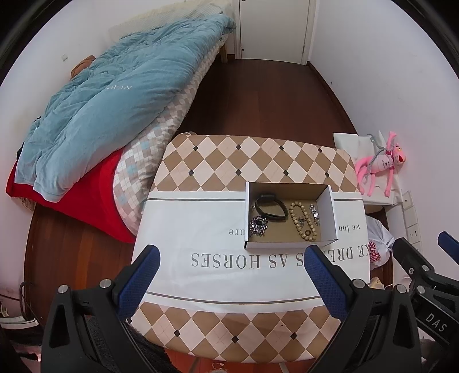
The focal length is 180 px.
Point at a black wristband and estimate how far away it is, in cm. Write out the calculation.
Position in the image: (265, 198)
Edge pixels: (271, 194), (271, 220)
Size in pixels = 220 − 194 = 26 px
Real size ≈ 5.7 cm
Depth = focal length × real size ÷ size in pixels = 180 × 5.7 ÷ 26 = 39.5 cm
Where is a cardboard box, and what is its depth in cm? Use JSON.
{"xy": [281, 235], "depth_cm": 36.0}
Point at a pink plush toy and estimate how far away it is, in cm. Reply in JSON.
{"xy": [372, 165], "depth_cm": 67.3}
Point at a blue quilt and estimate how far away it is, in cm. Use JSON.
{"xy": [117, 96], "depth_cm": 38.3}
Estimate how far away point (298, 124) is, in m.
1.153
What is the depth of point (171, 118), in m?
0.568
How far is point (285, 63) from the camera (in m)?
1.712
